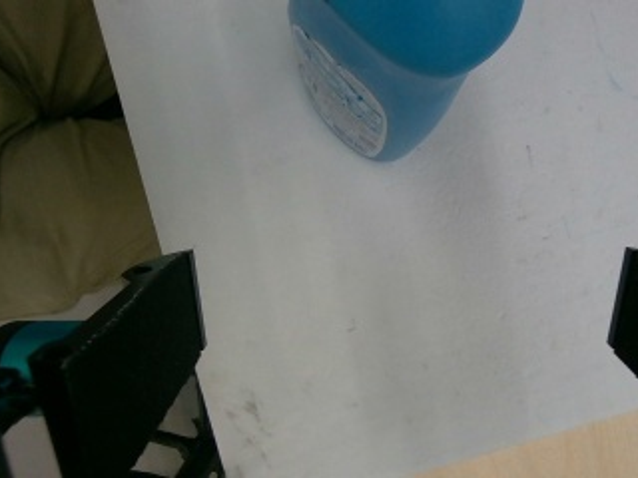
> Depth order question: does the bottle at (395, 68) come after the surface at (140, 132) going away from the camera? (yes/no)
no
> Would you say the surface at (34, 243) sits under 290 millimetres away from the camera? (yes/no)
no
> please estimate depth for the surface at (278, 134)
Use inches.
10.5
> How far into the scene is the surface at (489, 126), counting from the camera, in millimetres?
264
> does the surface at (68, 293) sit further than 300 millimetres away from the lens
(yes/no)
yes
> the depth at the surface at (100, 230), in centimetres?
38.1
